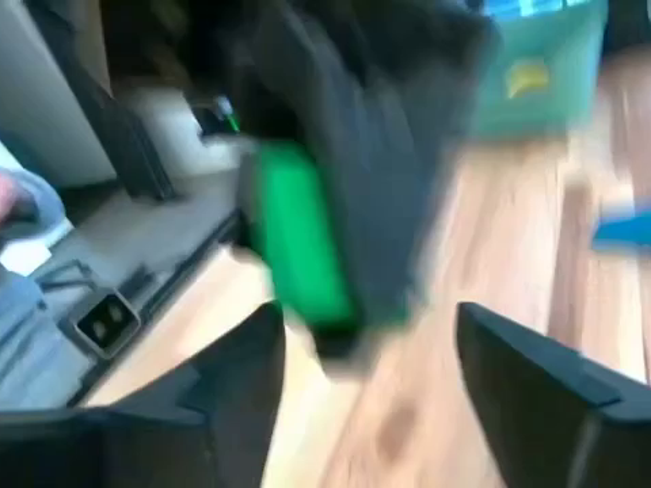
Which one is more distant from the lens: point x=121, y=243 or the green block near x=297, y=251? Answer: point x=121, y=243
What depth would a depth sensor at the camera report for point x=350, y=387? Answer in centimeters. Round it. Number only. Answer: 26
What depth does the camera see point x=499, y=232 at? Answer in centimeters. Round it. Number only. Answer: 32
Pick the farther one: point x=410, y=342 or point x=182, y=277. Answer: point x=182, y=277
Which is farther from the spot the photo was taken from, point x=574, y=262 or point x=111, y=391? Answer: point x=111, y=391
